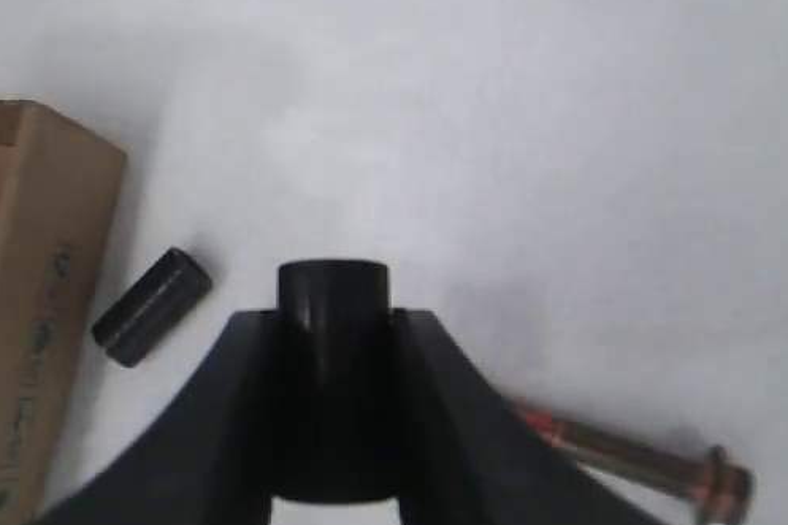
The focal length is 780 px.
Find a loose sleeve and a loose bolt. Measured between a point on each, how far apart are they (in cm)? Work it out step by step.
Loose sleeve: at (151, 305), depth: about 22.9 cm
Loose bolt: at (639, 463), depth: about 20.0 cm
Offset in the image plane: about 13.5 cm
Depth offset = 22.9 - 20.0 = 2.9 cm
Total distance = sqrt(offset in the image plane^2 + depth offset^2) = sqrt(13.5^2 + 2.9^2) = 13.8 cm
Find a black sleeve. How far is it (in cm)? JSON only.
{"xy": [332, 408], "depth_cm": 10.5}
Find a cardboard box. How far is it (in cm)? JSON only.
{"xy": [13, 273], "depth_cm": 20.9}
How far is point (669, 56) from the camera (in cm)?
23.0
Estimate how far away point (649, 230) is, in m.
0.220
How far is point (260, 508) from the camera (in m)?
0.098
